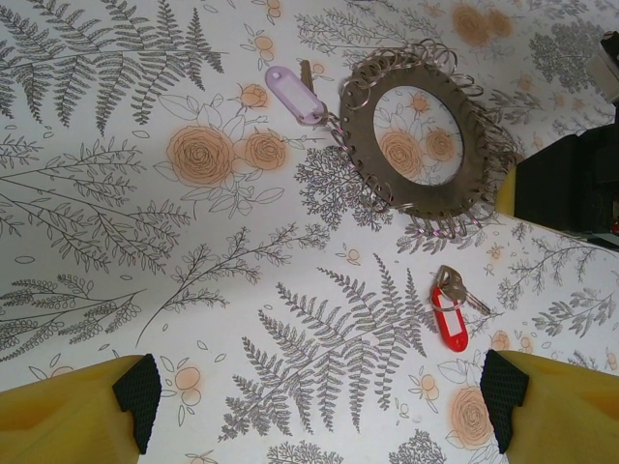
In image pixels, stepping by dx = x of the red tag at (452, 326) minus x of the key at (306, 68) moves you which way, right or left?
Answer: right
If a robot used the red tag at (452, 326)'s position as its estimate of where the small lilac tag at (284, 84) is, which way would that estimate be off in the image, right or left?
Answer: right
